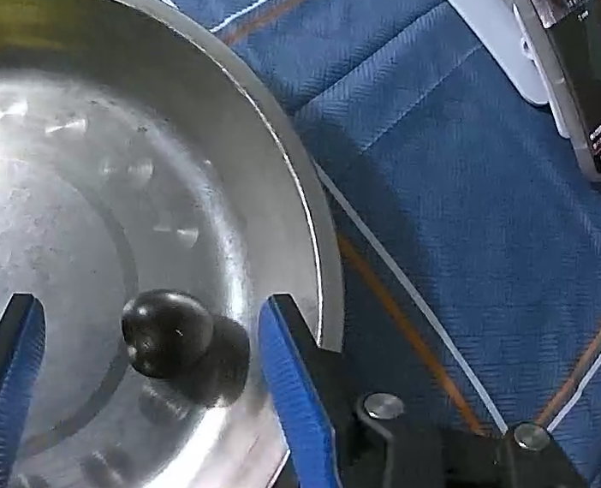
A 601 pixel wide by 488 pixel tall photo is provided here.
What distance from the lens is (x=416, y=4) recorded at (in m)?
0.23

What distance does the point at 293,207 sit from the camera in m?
0.16

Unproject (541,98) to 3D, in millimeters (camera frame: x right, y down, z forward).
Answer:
(120, -63, 228)

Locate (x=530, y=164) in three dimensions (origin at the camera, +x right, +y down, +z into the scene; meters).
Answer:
(0.107, -0.031, 0.222)

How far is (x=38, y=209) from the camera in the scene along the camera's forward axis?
0.17m

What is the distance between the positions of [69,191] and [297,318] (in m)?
0.10

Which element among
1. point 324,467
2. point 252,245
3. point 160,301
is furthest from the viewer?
point 252,245

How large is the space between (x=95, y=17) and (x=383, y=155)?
120 millimetres

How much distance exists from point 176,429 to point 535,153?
189 millimetres

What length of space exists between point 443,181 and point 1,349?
0.17 m

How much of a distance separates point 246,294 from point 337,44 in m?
0.11

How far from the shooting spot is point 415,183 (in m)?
0.20

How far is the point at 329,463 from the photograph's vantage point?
76 millimetres

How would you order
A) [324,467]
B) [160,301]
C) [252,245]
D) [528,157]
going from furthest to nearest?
[528,157] > [252,245] > [160,301] > [324,467]

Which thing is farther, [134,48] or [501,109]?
[501,109]

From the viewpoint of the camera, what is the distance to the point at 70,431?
0.15 metres

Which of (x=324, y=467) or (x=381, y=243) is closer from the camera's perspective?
(x=324, y=467)

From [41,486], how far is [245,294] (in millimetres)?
95

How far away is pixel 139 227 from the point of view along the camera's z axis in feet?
0.57

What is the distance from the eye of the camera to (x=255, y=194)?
0.552ft

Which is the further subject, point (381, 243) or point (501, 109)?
point (501, 109)

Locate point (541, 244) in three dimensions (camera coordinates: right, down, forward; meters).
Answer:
(0.107, 0.003, 0.214)

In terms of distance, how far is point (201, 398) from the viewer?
0.17 meters
